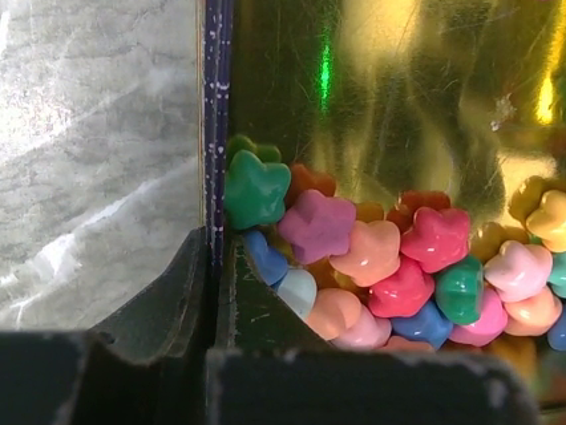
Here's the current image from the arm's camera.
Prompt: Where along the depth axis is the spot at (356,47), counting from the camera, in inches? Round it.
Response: 6

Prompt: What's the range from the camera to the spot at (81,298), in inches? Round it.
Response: 7

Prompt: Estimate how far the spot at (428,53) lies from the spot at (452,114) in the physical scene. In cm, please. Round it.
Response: 2

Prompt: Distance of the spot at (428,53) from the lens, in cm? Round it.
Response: 15

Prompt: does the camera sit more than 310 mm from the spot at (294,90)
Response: no

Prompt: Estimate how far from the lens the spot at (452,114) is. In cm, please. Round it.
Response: 16

